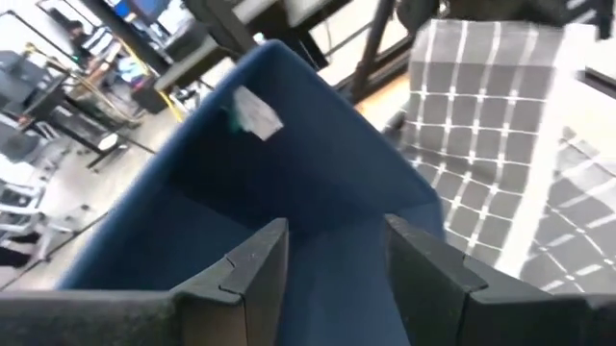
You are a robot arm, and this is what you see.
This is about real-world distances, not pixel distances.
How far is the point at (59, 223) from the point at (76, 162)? approximately 938 millimetres
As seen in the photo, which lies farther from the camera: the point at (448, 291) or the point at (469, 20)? the point at (469, 20)
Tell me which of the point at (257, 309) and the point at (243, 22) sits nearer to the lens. the point at (257, 309)
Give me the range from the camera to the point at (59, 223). approximately 3306 millimetres
